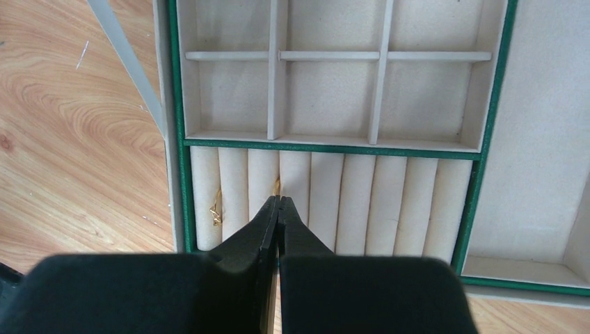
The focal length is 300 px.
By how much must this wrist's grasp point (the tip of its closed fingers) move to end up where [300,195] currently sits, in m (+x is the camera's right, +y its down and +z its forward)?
(0.010, -0.004, 0.009)

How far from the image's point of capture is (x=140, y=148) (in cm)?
22.3

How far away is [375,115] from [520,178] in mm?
86

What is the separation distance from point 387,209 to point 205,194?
0.097m

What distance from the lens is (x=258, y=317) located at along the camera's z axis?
6.0cm

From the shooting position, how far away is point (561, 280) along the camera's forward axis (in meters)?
0.152

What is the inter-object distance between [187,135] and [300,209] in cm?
7.1

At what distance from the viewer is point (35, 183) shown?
243 millimetres

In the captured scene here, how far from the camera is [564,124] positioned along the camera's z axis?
0.143m

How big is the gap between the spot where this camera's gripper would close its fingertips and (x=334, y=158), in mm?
35

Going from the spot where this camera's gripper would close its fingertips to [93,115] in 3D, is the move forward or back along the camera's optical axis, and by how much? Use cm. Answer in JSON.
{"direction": "forward", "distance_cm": 7.2}

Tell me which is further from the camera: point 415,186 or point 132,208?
point 132,208

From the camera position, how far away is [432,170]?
0.145 metres

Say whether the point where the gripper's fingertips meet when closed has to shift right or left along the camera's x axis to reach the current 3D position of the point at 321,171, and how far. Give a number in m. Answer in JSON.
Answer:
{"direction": "right", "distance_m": 0.021}

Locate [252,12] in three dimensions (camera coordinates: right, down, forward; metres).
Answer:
(-0.019, -0.075, 0.147)

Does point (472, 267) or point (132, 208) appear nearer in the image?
point (472, 267)

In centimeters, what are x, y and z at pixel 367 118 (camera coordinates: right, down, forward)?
(3.8, -2.4, 15.2)

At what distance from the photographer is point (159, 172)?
22.6 cm

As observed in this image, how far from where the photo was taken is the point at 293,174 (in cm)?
15.5

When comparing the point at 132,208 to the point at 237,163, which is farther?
the point at 132,208

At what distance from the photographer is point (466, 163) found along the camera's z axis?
5.53 inches

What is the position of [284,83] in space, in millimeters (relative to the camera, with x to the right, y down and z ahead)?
(-4, -41, 152)

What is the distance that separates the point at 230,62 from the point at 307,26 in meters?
0.044

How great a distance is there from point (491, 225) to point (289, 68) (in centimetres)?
13.7

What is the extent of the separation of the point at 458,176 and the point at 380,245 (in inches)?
2.04
